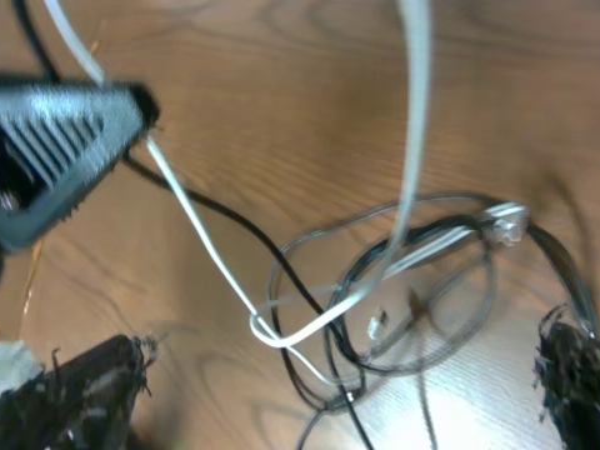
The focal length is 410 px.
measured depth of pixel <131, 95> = 15 cm
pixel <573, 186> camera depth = 29 cm
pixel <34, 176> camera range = 16 cm
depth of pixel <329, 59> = 47 cm
